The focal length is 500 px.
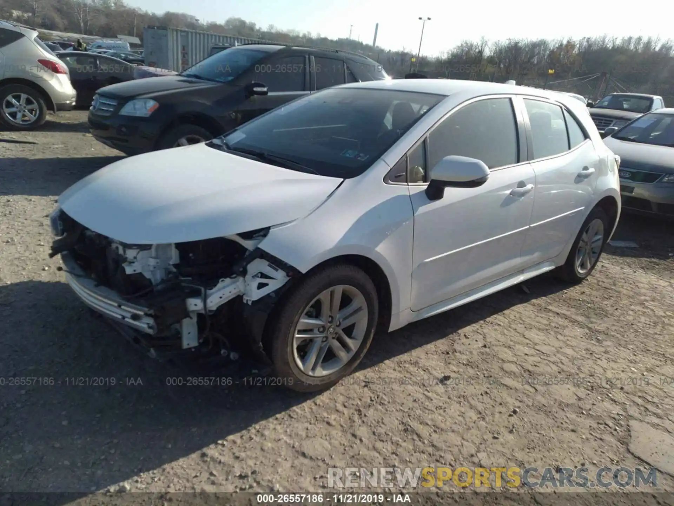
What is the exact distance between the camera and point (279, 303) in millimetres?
2576

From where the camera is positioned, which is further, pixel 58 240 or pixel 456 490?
pixel 58 240

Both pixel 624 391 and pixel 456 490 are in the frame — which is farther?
pixel 624 391

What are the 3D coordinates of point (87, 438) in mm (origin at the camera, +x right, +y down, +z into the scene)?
(-1213, 902, 2443)

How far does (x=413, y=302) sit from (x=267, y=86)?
192 inches

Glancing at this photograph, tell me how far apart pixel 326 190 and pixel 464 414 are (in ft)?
4.99

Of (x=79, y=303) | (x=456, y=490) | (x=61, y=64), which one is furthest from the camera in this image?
(x=61, y=64)

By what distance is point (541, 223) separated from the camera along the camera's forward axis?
398 cm

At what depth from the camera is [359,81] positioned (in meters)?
7.73

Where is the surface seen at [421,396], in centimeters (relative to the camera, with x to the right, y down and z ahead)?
(51, 87, 304)

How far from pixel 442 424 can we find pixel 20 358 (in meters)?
2.49

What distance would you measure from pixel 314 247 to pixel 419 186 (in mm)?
906

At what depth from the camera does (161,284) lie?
8.28ft

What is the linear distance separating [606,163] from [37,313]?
16.1 feet

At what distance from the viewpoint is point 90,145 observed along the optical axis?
905 centimetres

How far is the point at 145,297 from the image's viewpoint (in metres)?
2.48

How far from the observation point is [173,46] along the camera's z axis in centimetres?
2116

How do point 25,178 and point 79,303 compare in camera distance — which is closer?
point 79,303

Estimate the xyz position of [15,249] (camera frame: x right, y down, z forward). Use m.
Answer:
(-2.76, -0.03, 4.31)

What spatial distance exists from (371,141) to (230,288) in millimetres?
1381

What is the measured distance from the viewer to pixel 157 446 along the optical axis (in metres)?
2.45

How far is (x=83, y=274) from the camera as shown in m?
2.88

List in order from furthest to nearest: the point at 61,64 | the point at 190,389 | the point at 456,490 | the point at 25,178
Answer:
the point at 61,64 > the point at 25,178 > the point at 190,389 > the point at 456,490
